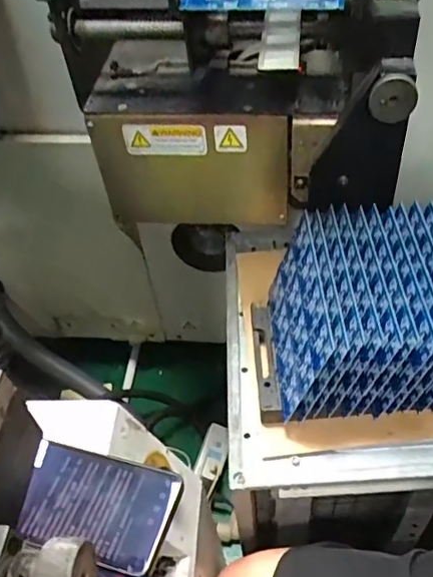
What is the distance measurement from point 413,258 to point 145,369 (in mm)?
941

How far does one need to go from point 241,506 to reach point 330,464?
150 mm

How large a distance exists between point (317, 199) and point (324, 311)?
9.81 inches

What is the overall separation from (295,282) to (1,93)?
608 millimetres

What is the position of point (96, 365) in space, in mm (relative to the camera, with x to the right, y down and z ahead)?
(-285, 186, 1361)

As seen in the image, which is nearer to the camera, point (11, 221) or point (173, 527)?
point (173, 527)

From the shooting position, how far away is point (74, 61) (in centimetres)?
68.9

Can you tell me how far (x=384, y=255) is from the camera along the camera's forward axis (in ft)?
1.875

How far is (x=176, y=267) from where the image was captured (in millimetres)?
1158

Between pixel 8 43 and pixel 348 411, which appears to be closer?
pixel 348 411

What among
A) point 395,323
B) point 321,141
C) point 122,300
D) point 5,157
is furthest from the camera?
point 122,300

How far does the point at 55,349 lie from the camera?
134.2 centimetres

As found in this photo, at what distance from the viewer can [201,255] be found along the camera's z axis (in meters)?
1.121

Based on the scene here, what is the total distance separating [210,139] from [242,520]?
1.540 ft

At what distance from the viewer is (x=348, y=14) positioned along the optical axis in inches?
21.24

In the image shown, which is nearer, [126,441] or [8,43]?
[126,441]

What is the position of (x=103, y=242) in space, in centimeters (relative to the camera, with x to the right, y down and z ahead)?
(-21.8, -8.7, 113.0)

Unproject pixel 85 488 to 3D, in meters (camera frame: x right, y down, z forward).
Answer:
(-0.095, 0.146, 0.407)

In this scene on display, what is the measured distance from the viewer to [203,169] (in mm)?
743

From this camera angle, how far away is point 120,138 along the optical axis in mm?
728

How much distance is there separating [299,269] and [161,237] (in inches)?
20.80

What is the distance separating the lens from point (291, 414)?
576mm

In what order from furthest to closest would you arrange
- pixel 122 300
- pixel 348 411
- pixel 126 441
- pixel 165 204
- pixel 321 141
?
pixel 122 300 > pixel 165 204 > pixel 321 141 > pixel 348 411 > pixel 126 441
